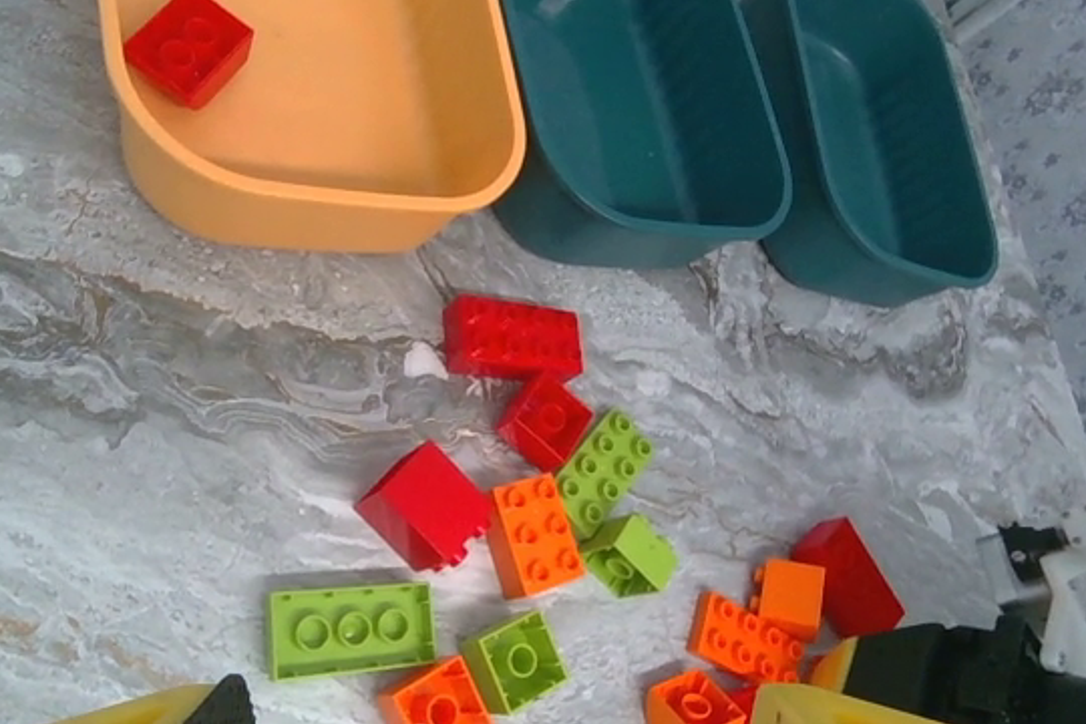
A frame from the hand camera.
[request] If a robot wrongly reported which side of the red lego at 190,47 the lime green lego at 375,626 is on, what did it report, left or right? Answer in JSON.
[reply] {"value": "left"}
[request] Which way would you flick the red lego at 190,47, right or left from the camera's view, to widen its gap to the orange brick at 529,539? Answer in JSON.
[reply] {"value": "left"}
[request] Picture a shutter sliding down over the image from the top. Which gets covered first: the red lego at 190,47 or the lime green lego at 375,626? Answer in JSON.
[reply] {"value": "the red lego"}
